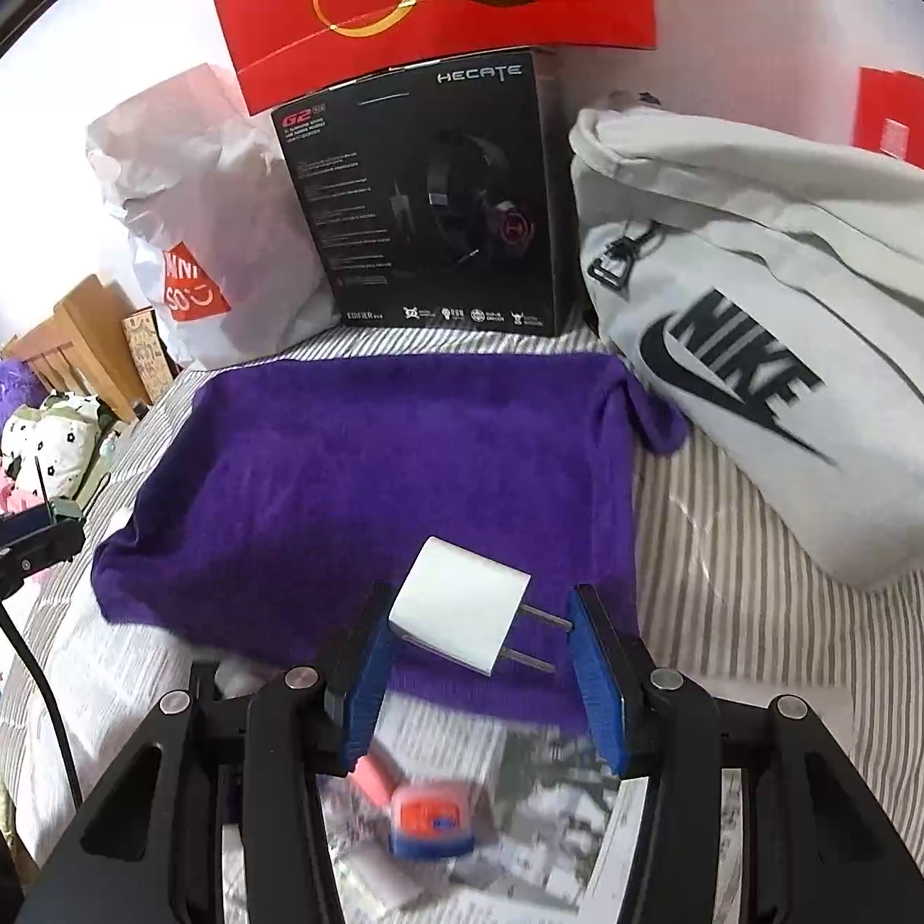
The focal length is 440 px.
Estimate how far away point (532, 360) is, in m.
0.267
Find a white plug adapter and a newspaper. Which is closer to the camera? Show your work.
White plug adapter: pixel (458, 612), depth ≈ 10.0 cm
Newspaper: pixel (615, 851), depth ≈ 13.2 cm
Comparison: 10.0 < 13.2
Closer to the camera: white plug adapter
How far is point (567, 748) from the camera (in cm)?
16.6
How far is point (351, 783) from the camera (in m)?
0.165
